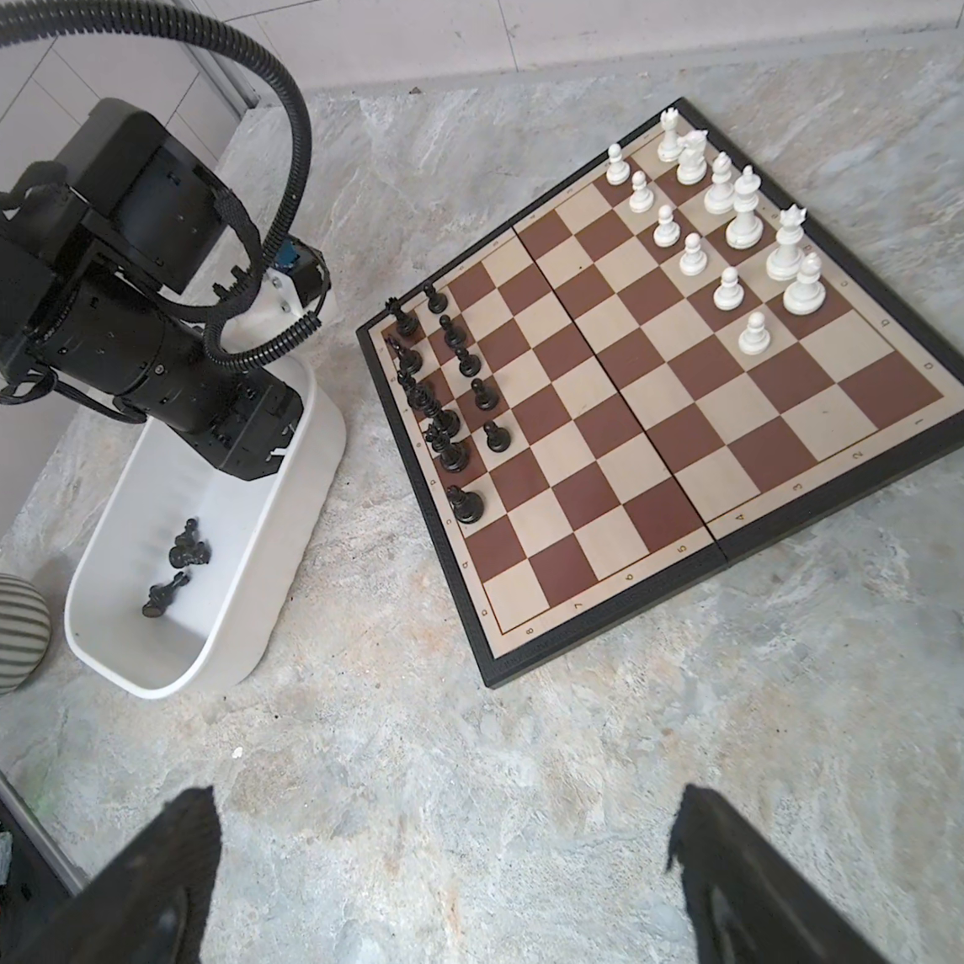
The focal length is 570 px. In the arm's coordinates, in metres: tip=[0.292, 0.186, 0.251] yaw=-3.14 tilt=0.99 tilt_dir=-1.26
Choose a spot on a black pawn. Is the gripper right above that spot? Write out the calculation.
Black pawn: at (464, 498)
Spot straight below the gripper: (631, 805)
Error right in the image ≈ -0.073 m
Error up in the image ≈ 0.160 m
Image right, in the arm's axes = (cos(yaw), sin(yaw)) = (cos(-3.14), sin(-3.14)) = (-1.000, -0.002)
Image up, in the arm's axes = (-sin(yaw), cos(yaw)) = (0.002, -1.000)
Move = error right × image right + error up × image up = -0.073 × (-1.000, -0.002) + 0.160 × (0.002, -1.000) = (0.073, -0.160) m
New position = tip + move = (0.292, 0.186) + (0.073, -0.160) = (0.365, 0.026) m
Length of the move = √(0.073² + (-0.160)²) = 0.176 m
Lined up (within 0.02 m)? 0.176 ≥ 0.02, so no
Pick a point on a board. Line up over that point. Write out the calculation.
Board: at (683, 450)
Spot straight below the gripper: (631, 805)
Error right in the image ≈ 0.056 m
Error up in the image ≈ 0.169 m
Image right, in the arm's axes = (cos(yaw), sin(yaw)) = (cos(-3.14), sin(-3.14)) = (-1.000, -0.002)
Image up, in the arm's axes = (-sin(yaw), cos(yaw)) = (0.002, -1.000)
Move = error right × image right + error up × image up = 0.056 × (-1.000, -0.002) + 0.169 × (0.002, -1.000) = (-0.056, -0.169) m
New position = tip + move = (0.292, 0.186) + (-0.056, -0.169) = (0.236, 0.017) m
Length of the move = √((-0.056)² + (-0.169)²) = 0.178 m
Already lined up (within 0.02 m)? 0.178 ≥ 0.02, so no
